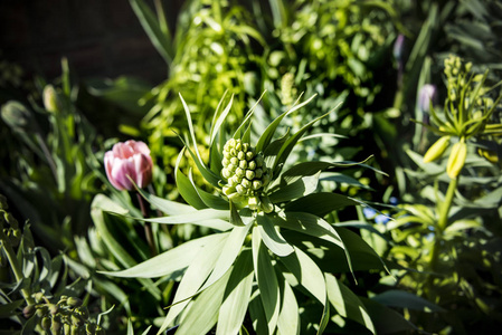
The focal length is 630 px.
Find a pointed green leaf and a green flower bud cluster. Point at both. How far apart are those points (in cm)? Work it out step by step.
Pointed green leaf: pixel (169, 260), depth ≈ 65.9 cm
Green flower bud cluster: pixel (244, 173), depth ≈ 60.3 cm
Gap across the image ≈ 12.1 cm
Depth gap = 65.9 − 60.3 = 5.6 cm
Distance = √(gap across the image² + depth gap²) = √(12.1² + 5.6²) = 13.3 cm
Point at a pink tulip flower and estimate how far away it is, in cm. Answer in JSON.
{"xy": [129, 165], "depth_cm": 72.3}
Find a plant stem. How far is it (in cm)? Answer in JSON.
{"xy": [443, 221], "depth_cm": 75.6}
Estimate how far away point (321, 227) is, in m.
0.614
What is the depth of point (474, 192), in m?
0.934
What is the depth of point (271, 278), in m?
0.628
